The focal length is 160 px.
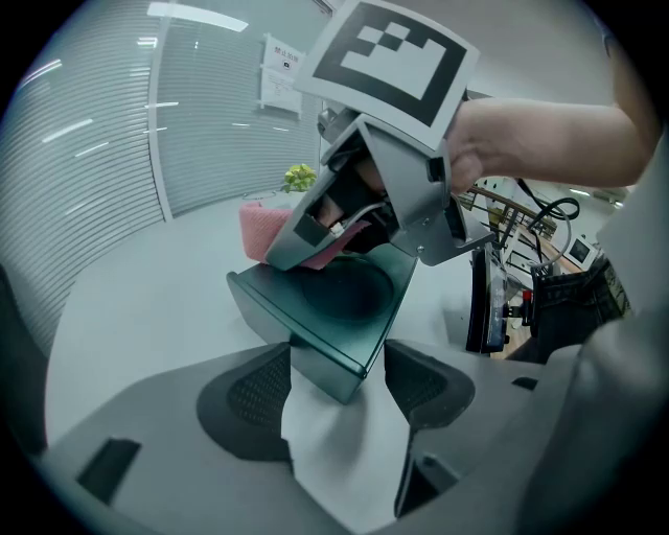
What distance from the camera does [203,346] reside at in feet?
0.428

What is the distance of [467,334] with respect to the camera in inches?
6.02

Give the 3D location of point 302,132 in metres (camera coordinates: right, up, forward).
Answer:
(-0.209, 0.899, 0.857)

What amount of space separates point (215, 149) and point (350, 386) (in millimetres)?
916

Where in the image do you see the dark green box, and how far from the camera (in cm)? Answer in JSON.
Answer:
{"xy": [345, 298], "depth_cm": 11.6}

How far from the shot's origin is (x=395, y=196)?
0.075m

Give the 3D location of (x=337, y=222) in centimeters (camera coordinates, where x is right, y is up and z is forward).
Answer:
(0.2, 3.2, 11.0)

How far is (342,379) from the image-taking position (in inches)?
3.15

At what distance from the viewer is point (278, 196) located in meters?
0.705

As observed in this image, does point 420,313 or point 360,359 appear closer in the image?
point 360,359

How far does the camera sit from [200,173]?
1.669ft

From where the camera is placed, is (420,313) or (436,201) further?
(420,313)

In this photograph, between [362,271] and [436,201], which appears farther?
[362,271]

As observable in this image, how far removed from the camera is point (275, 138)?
2.407 ft

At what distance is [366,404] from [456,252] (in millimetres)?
145

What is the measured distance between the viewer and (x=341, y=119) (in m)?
0.071

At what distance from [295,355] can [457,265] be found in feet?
1.158

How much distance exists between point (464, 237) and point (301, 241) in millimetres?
134
